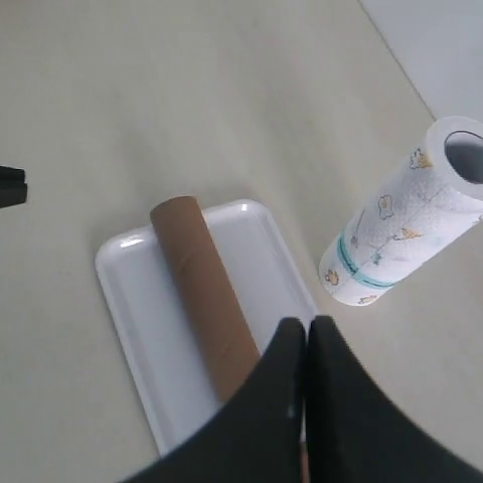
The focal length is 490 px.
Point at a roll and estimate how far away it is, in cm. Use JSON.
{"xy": [384, 249], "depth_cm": 45.0}
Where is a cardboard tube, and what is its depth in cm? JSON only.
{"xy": [225, 341], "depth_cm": 45.6}
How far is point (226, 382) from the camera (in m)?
0.449
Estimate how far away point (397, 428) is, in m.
0.073
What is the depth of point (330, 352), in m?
0.096
